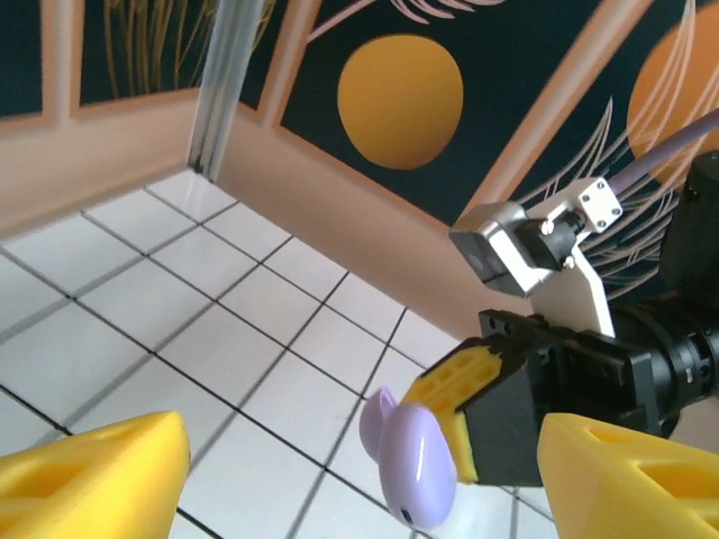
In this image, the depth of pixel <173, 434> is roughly 0.085 m.
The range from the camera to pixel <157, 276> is 0.505 m.
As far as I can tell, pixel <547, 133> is 0.558 m from the camera.
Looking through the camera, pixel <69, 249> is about 0.480 m away.
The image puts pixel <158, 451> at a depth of 0.080 m.
